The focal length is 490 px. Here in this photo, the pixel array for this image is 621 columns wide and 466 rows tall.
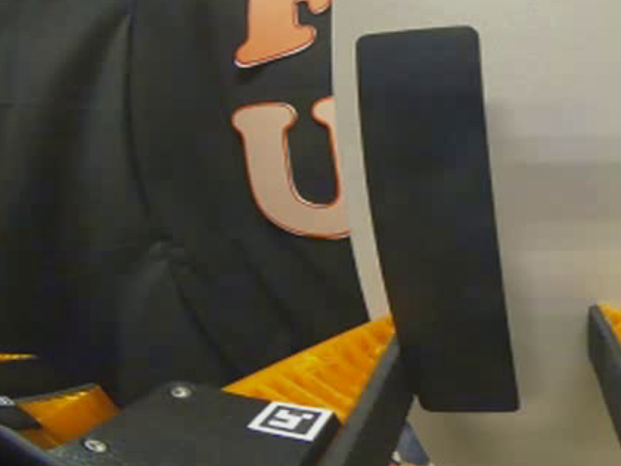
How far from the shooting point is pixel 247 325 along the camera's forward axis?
93.5 centimetres

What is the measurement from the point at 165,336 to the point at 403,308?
944mm

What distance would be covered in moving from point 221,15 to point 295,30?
18.3 centimetres

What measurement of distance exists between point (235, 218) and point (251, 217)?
0.035 m

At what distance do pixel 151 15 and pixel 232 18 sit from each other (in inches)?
8.06

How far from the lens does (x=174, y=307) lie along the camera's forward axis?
0.950m

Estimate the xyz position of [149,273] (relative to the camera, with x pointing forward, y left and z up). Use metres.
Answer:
(0.942, 0.341, -0.107)

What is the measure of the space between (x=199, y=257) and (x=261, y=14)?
522 mm

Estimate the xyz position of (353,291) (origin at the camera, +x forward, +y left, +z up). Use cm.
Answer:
(85.0, -7.2, -11.8)

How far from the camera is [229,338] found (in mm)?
948

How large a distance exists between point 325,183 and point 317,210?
0.056 meters

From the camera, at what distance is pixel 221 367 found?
97.3 cm

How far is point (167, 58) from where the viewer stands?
2.818 feet

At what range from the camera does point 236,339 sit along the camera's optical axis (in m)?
0.947

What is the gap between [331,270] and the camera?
850mm

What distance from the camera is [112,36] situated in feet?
2.832

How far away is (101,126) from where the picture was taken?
0.896 meters

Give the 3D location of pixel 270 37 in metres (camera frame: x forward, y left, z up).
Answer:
(0.777, 0.092, 0.377)
